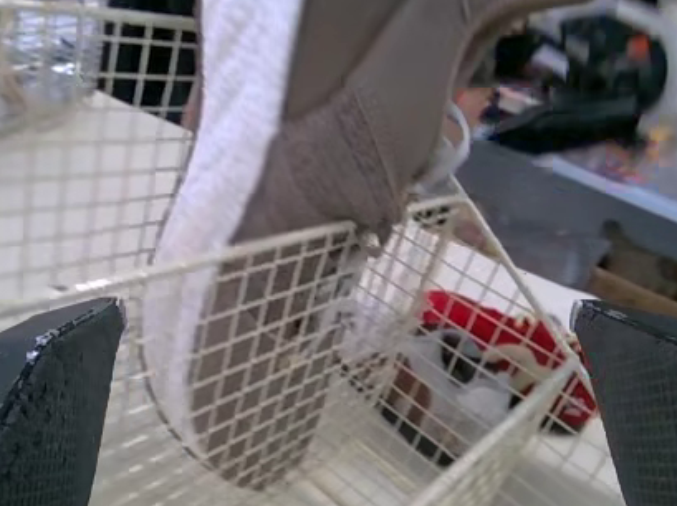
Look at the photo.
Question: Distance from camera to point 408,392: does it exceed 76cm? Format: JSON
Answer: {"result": false}

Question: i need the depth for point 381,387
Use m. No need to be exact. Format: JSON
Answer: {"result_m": 0.42}

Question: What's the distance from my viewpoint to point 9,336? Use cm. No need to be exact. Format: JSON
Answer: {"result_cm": 8}

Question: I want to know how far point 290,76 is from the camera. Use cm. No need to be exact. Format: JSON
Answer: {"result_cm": 21}

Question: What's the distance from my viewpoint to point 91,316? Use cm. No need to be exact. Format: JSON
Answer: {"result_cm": 9}

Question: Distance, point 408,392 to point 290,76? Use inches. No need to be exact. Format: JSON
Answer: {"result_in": 10}

